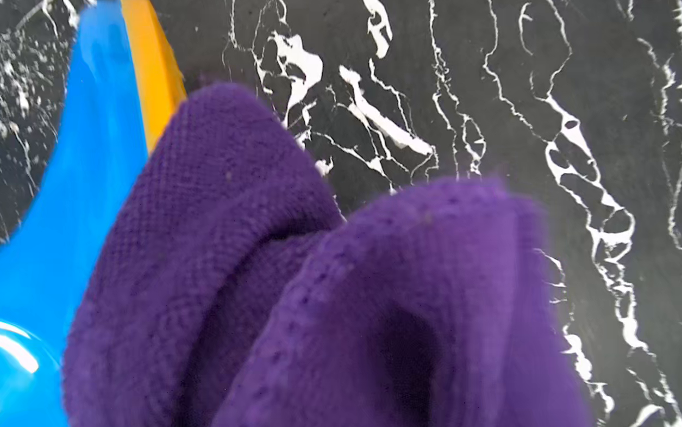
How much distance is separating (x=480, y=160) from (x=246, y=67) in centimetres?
15.5

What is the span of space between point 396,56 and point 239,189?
189 millimetres

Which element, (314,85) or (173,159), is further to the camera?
(314,85)

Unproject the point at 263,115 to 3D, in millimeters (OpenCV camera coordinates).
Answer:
(-17, -20, 80)

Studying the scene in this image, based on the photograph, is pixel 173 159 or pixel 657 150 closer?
pixel 173 159

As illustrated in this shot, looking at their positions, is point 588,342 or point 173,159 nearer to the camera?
point 173,159

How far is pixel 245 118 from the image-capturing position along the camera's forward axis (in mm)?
76

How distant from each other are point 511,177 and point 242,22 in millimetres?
188

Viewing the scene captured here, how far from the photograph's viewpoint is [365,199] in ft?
0.760

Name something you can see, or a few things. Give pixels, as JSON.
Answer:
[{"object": "cloth", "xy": [327, 357]}]

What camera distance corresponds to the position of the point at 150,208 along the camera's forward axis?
64 mm

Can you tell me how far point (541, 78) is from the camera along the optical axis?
0.742ft

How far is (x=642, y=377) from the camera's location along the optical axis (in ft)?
0.751

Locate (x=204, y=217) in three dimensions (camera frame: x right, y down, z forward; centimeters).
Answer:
(-2.5, 0.1, 6.4)

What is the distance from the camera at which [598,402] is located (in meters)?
0.230

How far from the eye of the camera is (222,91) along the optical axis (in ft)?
0.253

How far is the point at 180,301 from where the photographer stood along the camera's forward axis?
0.058 m

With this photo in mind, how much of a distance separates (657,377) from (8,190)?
0.437 metres
